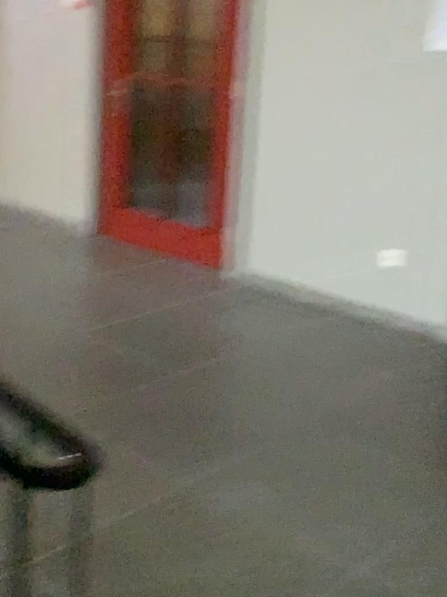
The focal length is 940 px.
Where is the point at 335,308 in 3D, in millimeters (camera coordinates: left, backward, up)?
(-593, -5009, -51)

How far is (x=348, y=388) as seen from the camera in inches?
155

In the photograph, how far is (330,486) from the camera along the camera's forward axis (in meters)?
3.15

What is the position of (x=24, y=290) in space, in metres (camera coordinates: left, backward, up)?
(1.04, -4.90, 0.04)

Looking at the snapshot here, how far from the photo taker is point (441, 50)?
4526mm

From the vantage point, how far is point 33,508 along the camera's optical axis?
113 inches

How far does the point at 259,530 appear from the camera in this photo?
2865 mm

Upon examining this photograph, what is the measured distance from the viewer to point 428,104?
4.63 metres

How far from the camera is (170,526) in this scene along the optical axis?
2.85m

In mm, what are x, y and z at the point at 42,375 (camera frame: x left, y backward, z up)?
(735, -3834, -309)

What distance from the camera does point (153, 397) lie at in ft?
12.2

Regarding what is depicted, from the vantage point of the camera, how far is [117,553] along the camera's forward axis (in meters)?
2.69
